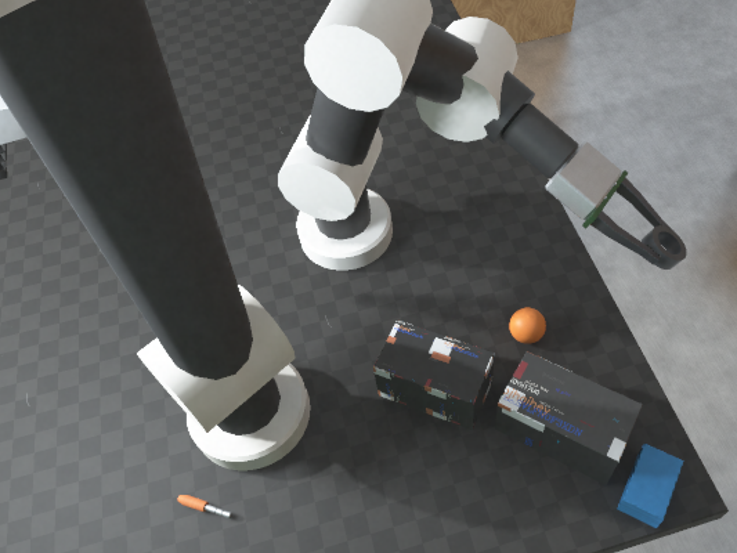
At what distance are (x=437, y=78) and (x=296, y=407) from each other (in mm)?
382

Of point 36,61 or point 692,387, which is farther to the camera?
point 692,387

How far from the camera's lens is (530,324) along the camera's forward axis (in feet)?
2.574

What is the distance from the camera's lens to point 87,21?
29.3 centimetres

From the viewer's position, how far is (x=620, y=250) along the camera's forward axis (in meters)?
1.706

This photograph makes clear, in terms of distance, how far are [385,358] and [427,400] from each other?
0.066 metres

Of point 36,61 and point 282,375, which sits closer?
point 36,61

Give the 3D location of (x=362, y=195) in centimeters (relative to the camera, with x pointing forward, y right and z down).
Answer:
(85.6, -0.5, -9.9)

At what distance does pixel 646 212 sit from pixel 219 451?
55.0cm

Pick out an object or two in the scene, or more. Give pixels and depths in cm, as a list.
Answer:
- plug [202,505]: 73.6 cm
- box [434,373]: 72.8 cm

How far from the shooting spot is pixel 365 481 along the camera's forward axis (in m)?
0.741

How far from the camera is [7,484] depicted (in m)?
0.787

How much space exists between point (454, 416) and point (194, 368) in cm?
29.2

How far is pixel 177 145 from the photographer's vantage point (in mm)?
391

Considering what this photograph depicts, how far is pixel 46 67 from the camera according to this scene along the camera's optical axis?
30.1 centimetres

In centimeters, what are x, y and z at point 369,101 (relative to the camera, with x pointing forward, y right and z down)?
(66.1, 0.3, -16.6)

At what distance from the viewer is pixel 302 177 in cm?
79.0
